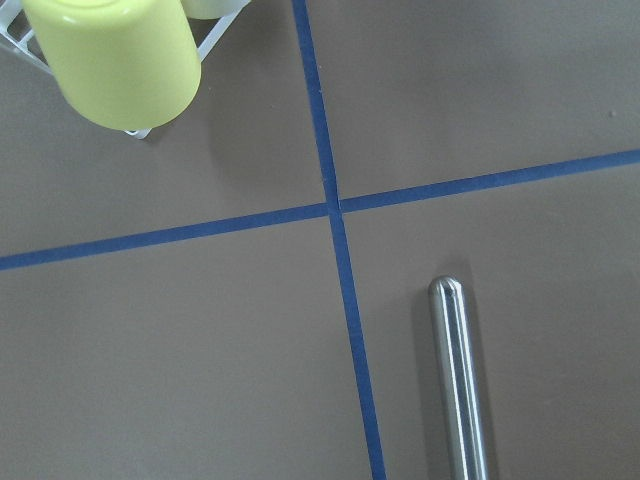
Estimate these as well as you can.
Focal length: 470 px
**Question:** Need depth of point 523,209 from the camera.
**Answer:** Around 32.8 centimeters.

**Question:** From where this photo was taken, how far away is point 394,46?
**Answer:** Around 32.8 centimeters.

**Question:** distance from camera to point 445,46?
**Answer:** Around 32.8 centimeters.

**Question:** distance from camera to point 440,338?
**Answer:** Around 32.8 centimeters.

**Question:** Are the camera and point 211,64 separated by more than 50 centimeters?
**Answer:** No.

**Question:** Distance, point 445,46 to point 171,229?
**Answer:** Around 23.3 centimeters.

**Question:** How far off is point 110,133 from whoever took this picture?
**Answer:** Around 33.0 centimeters.

